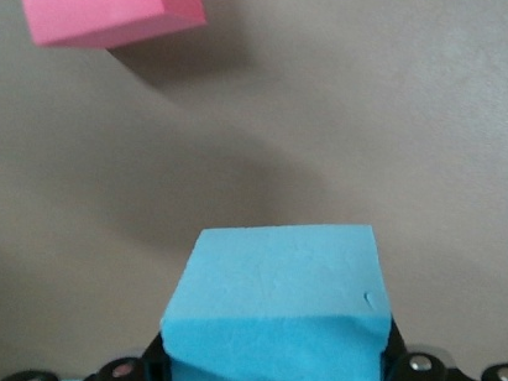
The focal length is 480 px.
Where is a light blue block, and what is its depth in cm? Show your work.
Pixel: (276, 322)
Edge pixels: (162, 330), (388, 330)
Apparent size = 388 - 162 = 226 px
Real size ≈ 5.8 cm
Distance = focal length * real size / apparent size = 480 * 5.8 / 226 = 12.3 cm
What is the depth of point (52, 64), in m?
0.260
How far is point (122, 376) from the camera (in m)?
0.110
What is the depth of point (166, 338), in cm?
12.4
